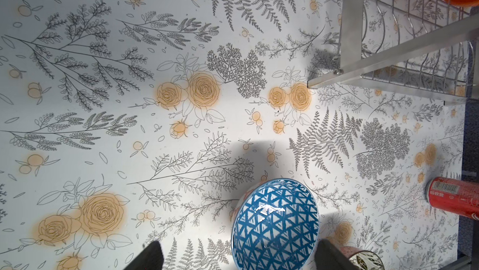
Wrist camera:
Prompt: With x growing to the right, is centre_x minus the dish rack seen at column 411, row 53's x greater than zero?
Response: no

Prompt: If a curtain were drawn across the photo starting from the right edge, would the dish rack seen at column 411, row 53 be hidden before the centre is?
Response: yes

